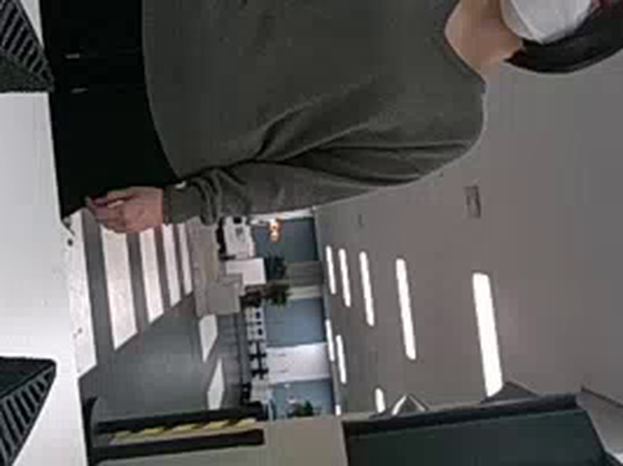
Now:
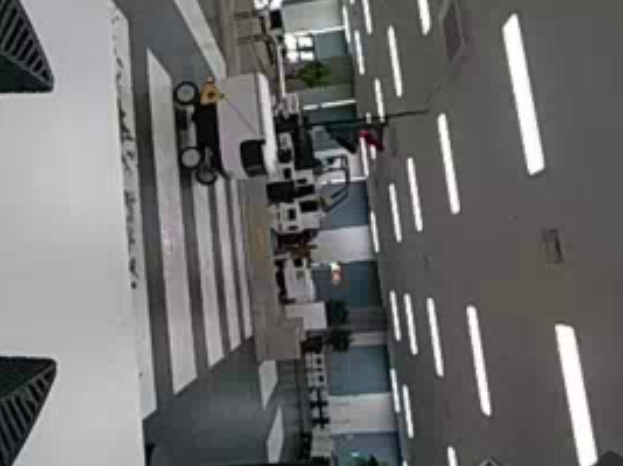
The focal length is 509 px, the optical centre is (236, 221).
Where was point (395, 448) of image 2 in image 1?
[329, 393]
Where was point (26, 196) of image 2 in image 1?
out of view
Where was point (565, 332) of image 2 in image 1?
[481, 280]
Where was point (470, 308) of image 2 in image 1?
[399, 261]
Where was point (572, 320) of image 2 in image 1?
[488, 269]
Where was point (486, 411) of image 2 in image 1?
[411, 355]
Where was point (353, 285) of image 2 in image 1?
[291, 240]
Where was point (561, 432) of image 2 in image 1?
[474, 370]
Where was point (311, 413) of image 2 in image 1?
[250, 364]
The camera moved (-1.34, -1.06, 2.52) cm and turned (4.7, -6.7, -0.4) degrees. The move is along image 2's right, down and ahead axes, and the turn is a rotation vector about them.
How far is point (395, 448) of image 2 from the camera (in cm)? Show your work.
In image 1: (329, 393)
Lens distortion: small
Without the rotation = (329, 393) rotated by (-4.7, 6.7, 0.4) degrees = (395, 448)
Disparity in x = 395 - 395 = 0 px, too small to triangulate
Estimated depth ≈ 1035.4 cm
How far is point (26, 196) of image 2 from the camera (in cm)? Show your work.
In image 1: out of view, so can't triangulate
Estimated depth ≈ 42.1 cm
